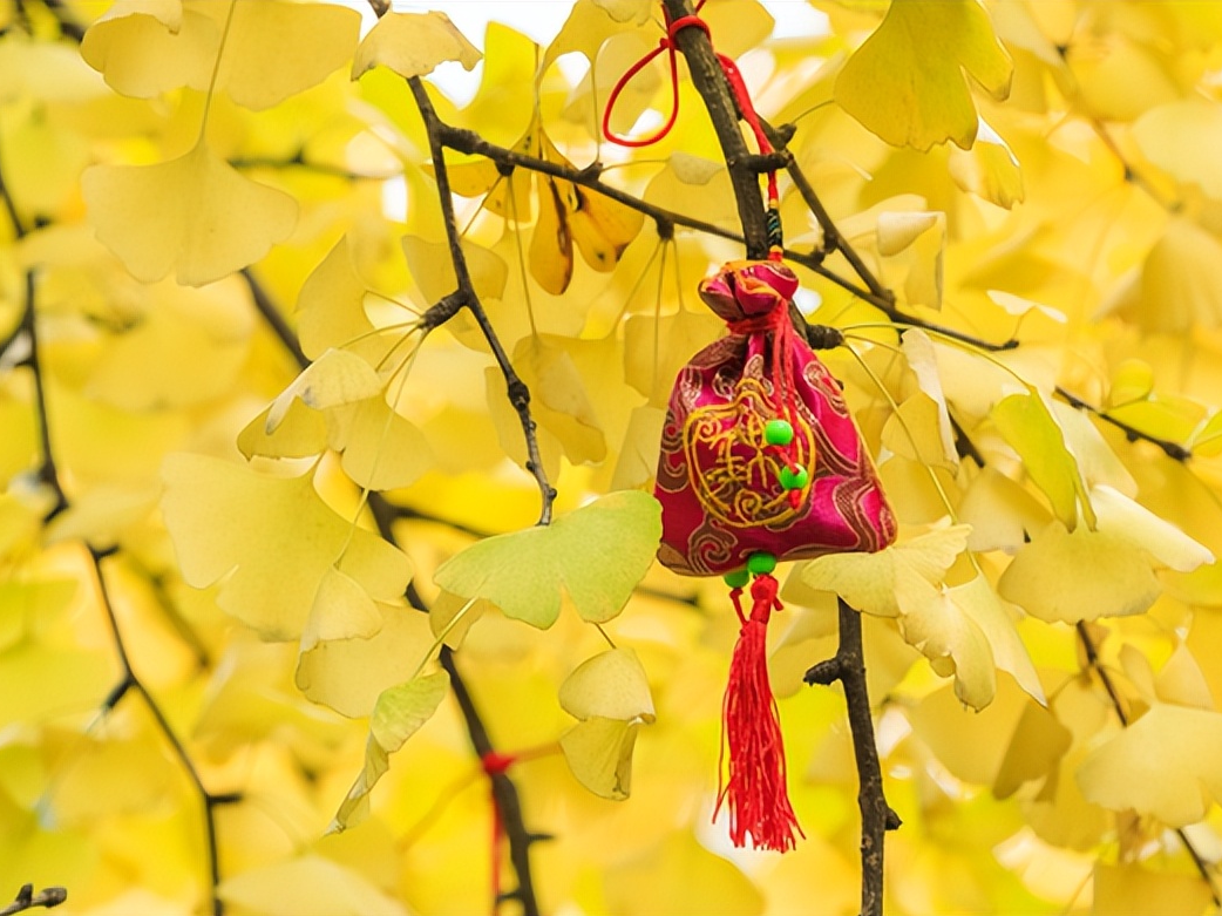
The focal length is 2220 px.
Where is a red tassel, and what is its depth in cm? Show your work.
Position in the image: (755, 735)
Endpoints: (755, 577), (758, 847)
Span in the image = √((758 − 755)² + (847 − 577)²) = 270 px
Actual span ≈ 7.4 cm
Depth = focal length × actual span ÷ span in the image = 2220 × 7.4 ÷ 270 = 60.8 cm
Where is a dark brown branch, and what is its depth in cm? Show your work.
Position in the image: (1124, 720)
Endpoints: (1077, 622), (1220, 904)
Span in the image = √((1220 − 1077)² + (904 − 622)²) = 316 px
Actual span ≈ 10.8 cm
Depth = focal length × actual span ÷ span in the image = 2220 × 10.8 ÷ 316 = 75.9 cm
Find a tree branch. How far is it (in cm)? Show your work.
Position in the image: (469, 289)
Endpoints: (384, 0), (551, 518)
Span in the image = √((551 − 384)² + (518 − 0)²) = 544 px
Actual span ≈ 15.0 cm
Depth = focal length × actual span ÷ span in the image = 2220 × 15.0 ÷ 544 = 61.2 cm
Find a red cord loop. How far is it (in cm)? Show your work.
Position in the image: (672, 79)
Endpoints: (618, 144), (697, 8)
Span in the image = √((697 − 618)² + (144 − 8)²) = 157 px
Actual span ≈ 4.6 cm
Depth = focal length × actual span ÷ span in the image = 2220 × 4.6 ÷ 157 = 65.0 cm
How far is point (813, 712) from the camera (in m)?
0.881
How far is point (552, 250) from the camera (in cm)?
67.7
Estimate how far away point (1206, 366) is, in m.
0.949
